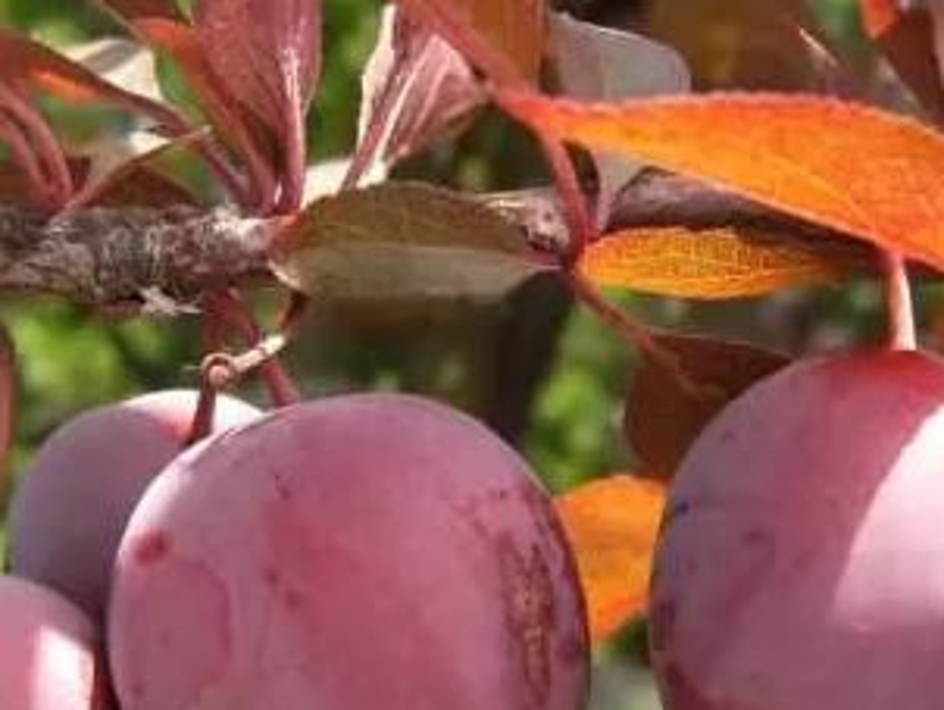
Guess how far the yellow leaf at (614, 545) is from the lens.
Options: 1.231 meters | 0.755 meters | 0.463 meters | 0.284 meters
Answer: 0.284 meters
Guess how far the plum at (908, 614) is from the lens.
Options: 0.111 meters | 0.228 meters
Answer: 0.228 meters
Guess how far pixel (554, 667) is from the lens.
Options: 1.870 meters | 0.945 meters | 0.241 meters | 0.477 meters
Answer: 0.241 meters
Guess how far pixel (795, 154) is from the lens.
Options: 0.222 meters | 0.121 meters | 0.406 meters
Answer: 0.222 meters
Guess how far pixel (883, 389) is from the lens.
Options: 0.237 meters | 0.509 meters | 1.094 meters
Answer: 0.237 meters
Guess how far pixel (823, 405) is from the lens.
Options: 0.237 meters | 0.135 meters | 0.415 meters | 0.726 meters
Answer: 0.237 meters
